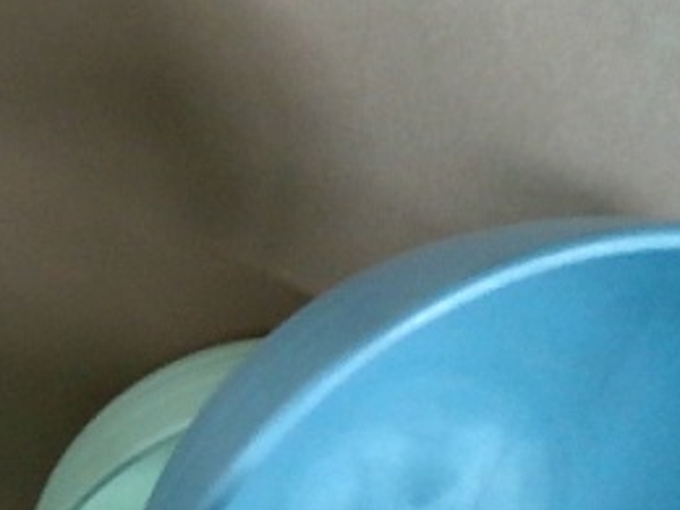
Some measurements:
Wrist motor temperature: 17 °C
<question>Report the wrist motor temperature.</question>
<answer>17 °C</answer>
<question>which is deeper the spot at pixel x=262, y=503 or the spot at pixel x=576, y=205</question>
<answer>Probably the spot at pixel x=576, y=205.</answer>
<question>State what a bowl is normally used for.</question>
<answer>A bowl is normally used to hold food or liquids.</answer>
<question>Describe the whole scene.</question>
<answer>A blurry close view shows part of a shiny blue bowl at the lower right, with part of a pale green rounded dish behind it at the lower left. They are in front of a plain brownish-grey surface with soft shadows.</answer>
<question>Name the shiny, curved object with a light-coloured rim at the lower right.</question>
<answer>A blue bowl</answer>
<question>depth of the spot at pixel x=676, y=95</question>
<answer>11 inches or so.</answer>
